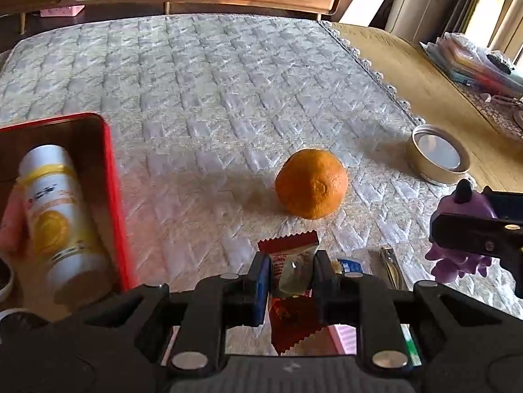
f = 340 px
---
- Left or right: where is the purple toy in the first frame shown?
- right
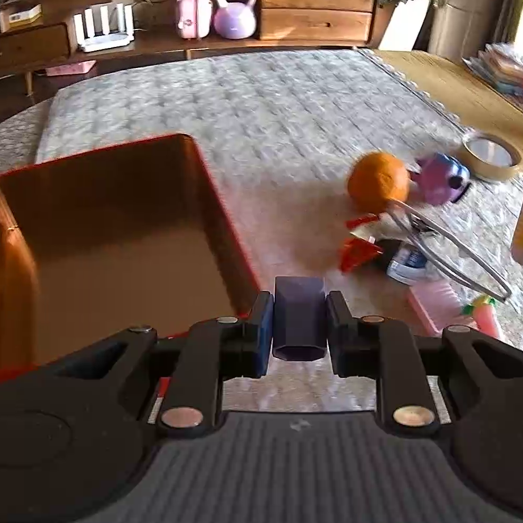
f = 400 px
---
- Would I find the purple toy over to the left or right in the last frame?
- right
